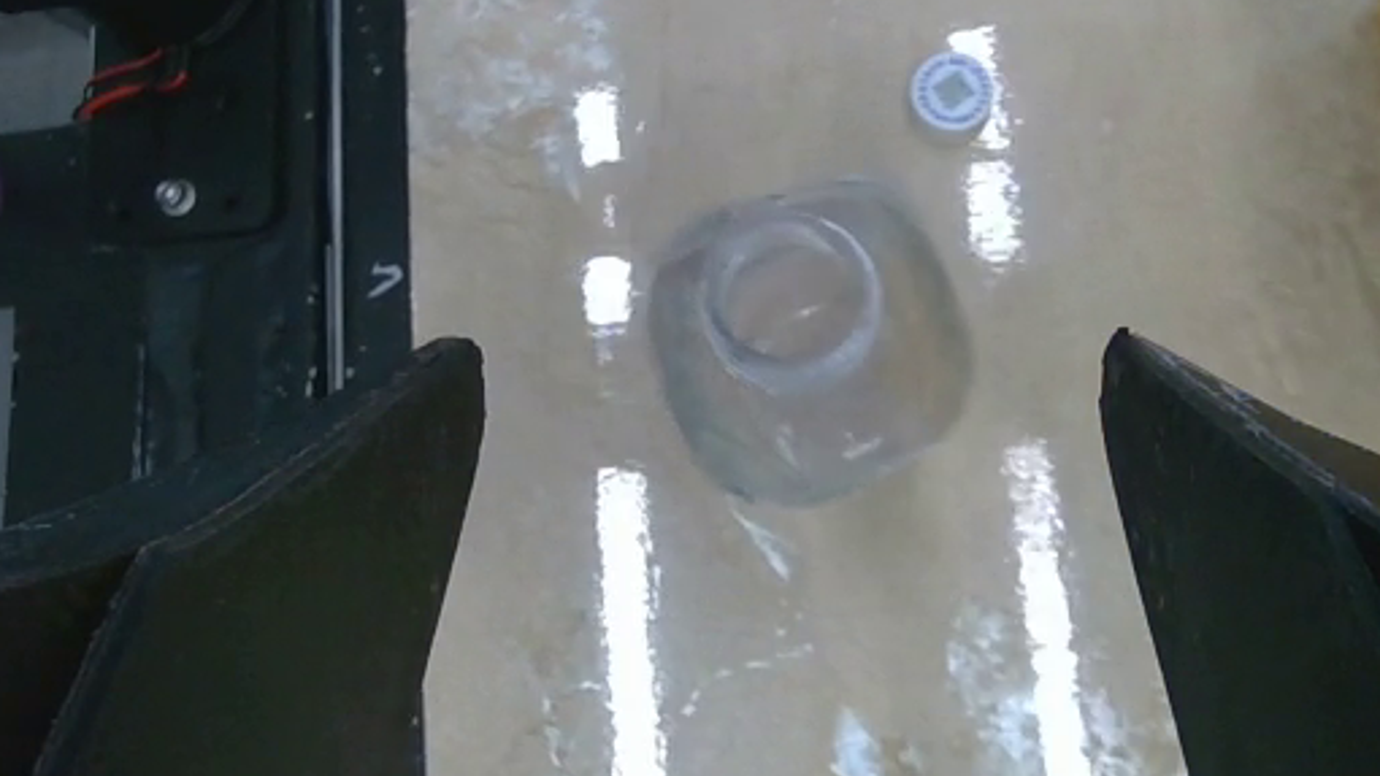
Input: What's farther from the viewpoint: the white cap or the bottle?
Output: the white cap
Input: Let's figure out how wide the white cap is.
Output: around 0.028 m
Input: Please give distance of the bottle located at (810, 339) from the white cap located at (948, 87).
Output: around 0.204 m
